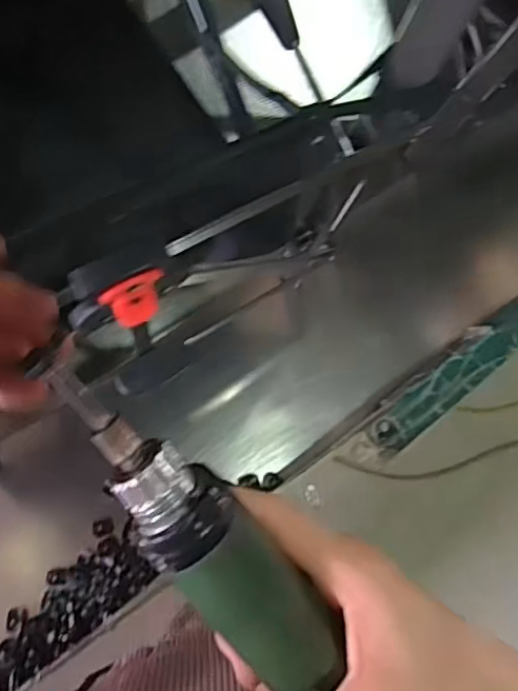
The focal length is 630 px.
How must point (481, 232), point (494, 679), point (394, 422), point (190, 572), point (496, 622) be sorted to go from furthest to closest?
point (496, 622), point (481, 232), point (394, 422), point (494, 679), point (190, 572)

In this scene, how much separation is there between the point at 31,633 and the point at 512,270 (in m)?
0.908

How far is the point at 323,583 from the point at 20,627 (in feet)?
1.291

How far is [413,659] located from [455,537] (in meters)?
1.304

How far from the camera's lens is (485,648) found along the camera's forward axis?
0.921 ft

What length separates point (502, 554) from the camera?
56.42 inches

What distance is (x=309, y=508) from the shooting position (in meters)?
0.660

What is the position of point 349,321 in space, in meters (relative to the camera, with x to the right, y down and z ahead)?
(0.145, -0.040, 1.029)

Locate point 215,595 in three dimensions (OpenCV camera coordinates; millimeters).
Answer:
(-17, 93, 241)

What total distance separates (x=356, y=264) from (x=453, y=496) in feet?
2.408

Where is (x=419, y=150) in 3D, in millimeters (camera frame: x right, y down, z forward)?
(191, -233, 746)

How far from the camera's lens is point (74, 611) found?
1.804ft

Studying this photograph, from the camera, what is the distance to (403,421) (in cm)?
57.9

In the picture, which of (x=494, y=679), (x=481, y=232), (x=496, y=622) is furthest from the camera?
(x=496, y=622)

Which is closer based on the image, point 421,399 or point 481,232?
point 421,399

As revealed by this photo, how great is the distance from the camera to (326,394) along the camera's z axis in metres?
1.042

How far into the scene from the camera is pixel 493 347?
2.029 ft

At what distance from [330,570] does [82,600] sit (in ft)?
1.201

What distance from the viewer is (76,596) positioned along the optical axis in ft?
1.821

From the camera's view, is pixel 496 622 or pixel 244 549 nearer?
pixel 244 549

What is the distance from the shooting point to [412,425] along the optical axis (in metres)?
0.578

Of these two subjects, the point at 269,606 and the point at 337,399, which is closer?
the point at 269,606

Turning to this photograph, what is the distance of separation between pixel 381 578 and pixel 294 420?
0.763 meters
